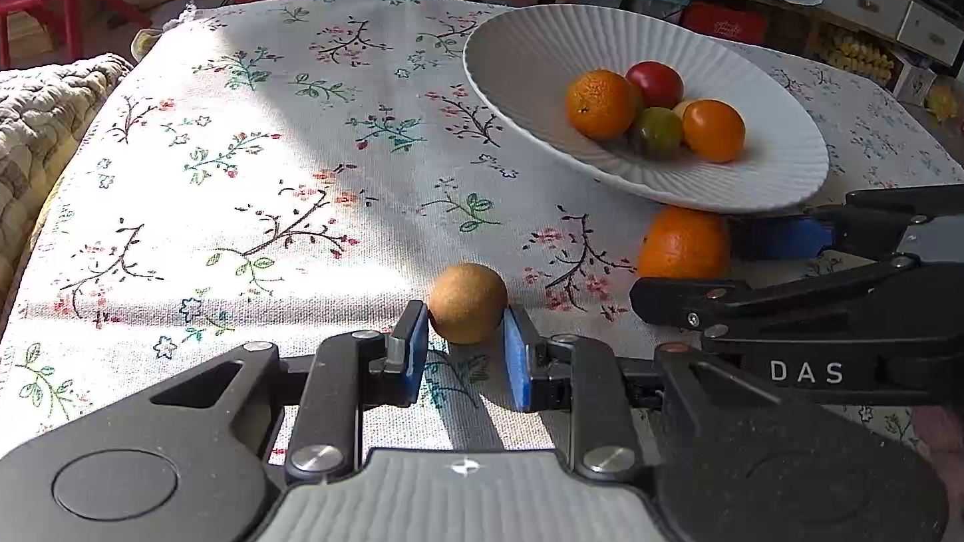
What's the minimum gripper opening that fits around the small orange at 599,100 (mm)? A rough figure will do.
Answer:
about 37 mm
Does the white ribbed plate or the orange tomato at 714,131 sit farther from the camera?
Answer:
the white ribbed plate
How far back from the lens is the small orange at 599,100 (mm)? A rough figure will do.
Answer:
about 233 mm
